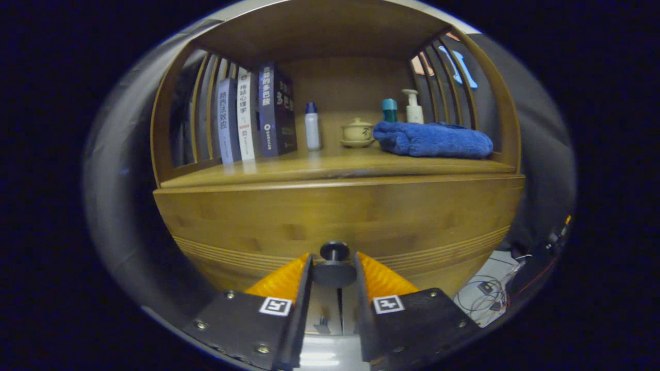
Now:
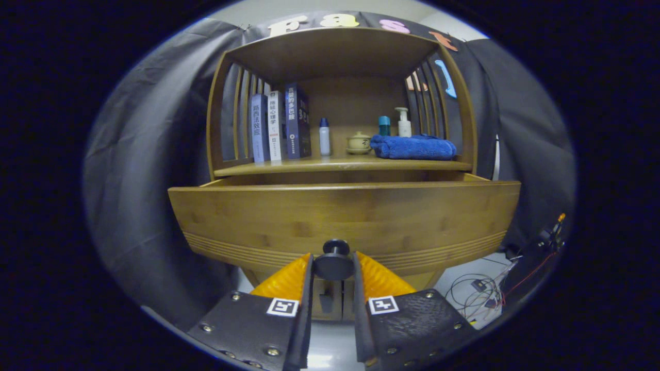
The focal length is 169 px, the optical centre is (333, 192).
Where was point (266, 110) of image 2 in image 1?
[235, 97]
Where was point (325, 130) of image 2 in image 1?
[312, 117]
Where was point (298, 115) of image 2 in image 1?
[275, 99]
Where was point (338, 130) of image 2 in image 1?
[330, 117]
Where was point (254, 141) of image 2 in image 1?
[220, 137]
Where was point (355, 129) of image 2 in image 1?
[351, 116]
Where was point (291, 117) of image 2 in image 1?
[265, 102]
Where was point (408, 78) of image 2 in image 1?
[415, 59]
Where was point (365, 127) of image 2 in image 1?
[364, 112]
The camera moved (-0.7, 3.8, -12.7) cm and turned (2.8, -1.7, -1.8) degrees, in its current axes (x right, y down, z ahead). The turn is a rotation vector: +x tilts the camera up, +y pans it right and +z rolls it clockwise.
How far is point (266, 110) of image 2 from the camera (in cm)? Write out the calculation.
In image 1: (235, 97)
Lens distortion: too large to triangulate
Depth ≈ 42.9 cm
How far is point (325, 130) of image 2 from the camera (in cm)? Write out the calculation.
In image 1: (312, 117)
Lens distortion: too large to triangulate
Depth ≈ 50.3 cm
